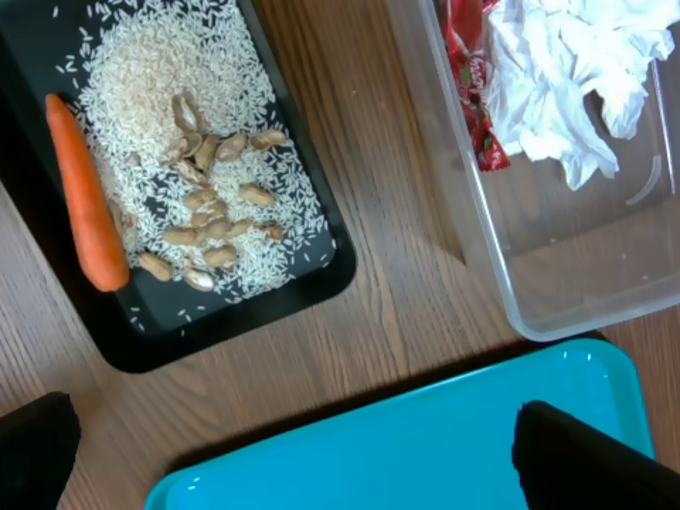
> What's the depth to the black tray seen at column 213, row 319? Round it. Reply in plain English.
Measured from the camera, the black tray seen at column 213, row 319 is 34 cm away.
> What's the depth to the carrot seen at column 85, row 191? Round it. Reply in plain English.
Measured from the camera, the carrot seen at column 85, row 191 is 29 cm away.
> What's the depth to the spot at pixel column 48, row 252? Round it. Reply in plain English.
Measured from the camera, the spot at pixel column 48, row 252 is 29 cm away.
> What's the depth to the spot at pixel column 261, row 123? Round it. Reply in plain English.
Measured from the camera, the spot at pixel column 261, row 123 is 31 cm away.
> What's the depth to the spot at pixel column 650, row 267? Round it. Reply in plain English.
Measured from the camera, the spot at pixel column 650, row 267 is 38 cm away.
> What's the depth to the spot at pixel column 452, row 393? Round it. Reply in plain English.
Measured from the camera, the spot at pixel column 452, row 393 is 38 cm away.
